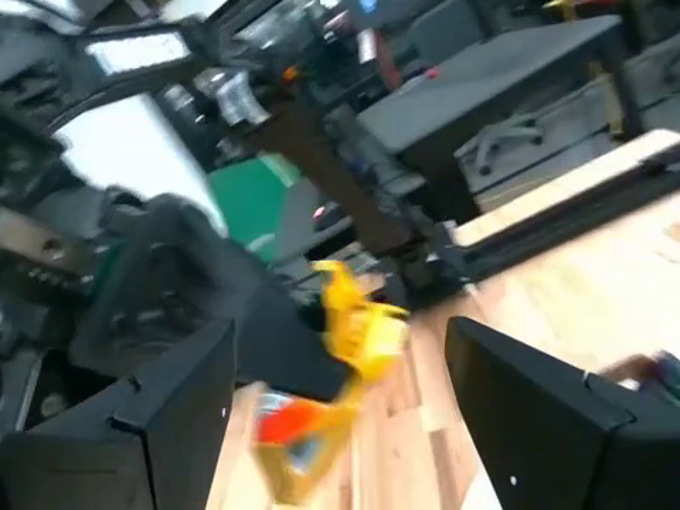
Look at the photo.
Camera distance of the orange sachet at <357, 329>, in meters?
0.143

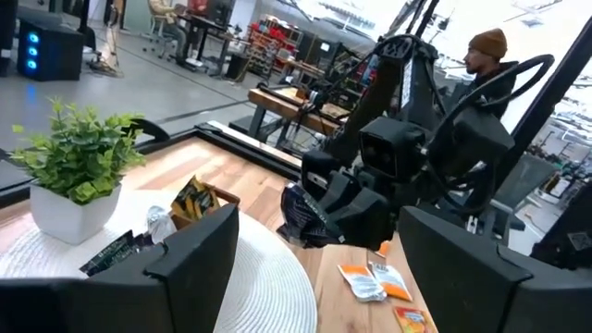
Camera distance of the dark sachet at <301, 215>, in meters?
0.240

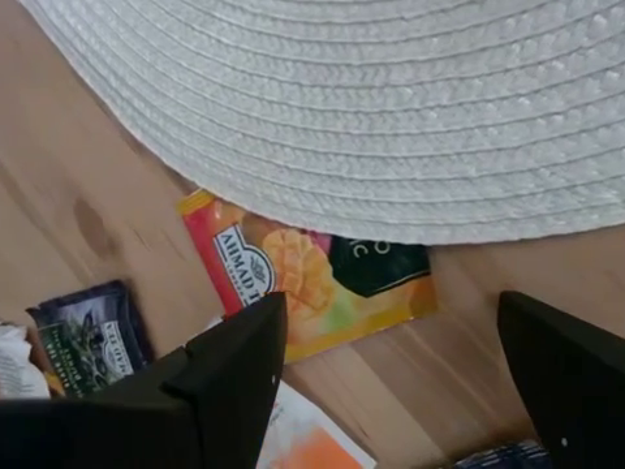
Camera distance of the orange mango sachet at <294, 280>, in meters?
0.142

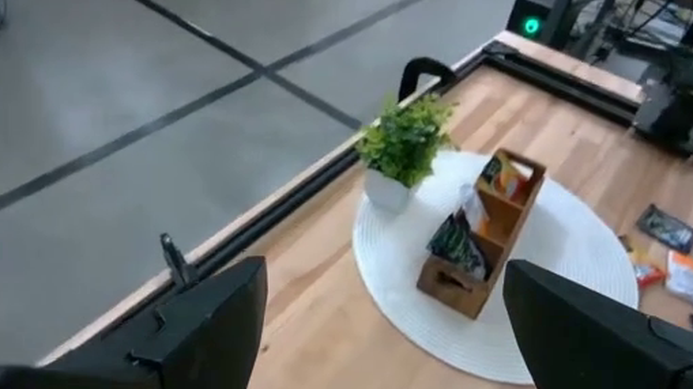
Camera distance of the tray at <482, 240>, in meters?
0.535

